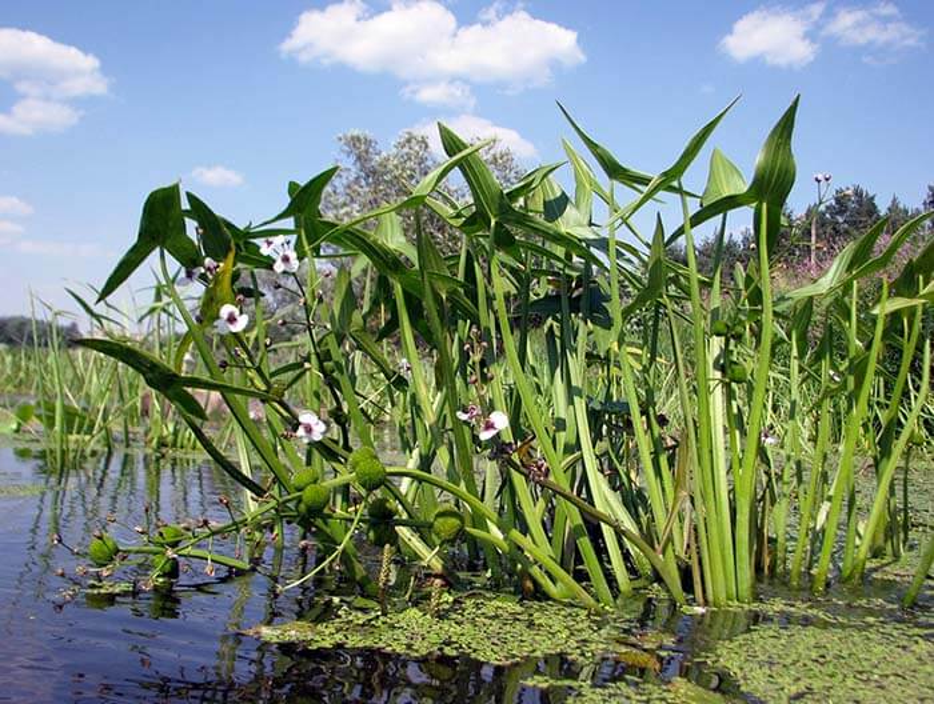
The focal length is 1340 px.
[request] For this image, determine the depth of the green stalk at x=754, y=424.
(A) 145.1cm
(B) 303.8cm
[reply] A
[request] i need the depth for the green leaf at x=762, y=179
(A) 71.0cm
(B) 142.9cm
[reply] B
